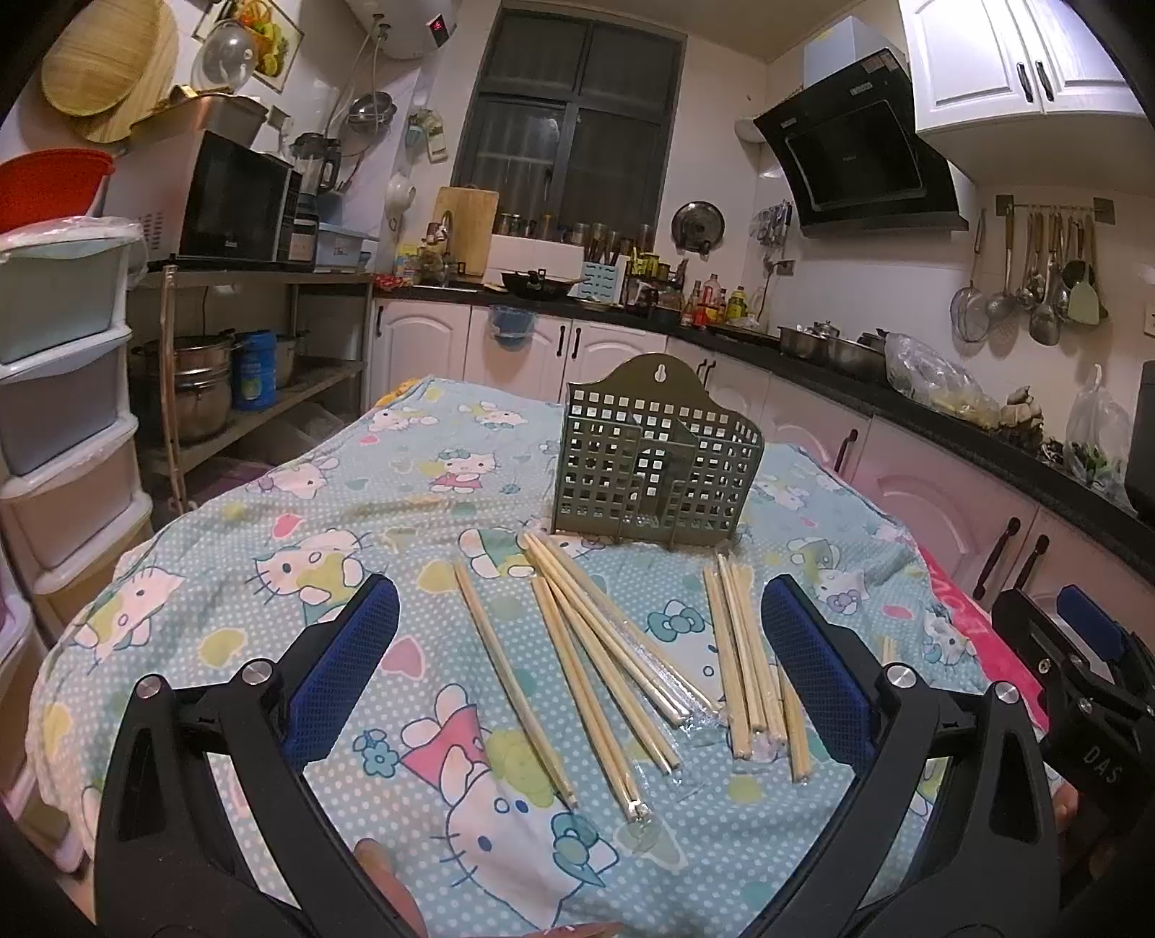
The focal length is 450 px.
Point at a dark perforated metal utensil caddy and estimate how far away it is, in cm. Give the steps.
Pixel: (655, 464)
Edges: (651, 541), (672, 357)
Span in pixels = √((672 − 651)² + (541 − 357)²) = 185 px
Actual span ≈ 17.4 cm
Distance from the camera = focal length × actual span ÷ span in pixels = 450 × 17.4 ÷ 185 = 42.3 cm
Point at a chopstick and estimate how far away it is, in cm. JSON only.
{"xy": [527, 718], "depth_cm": 19.7}
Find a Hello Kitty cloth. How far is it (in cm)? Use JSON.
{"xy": [447, 470], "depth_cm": 46.7}
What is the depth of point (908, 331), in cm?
110.6
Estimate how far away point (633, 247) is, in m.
2.171
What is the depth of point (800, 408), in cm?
92.5
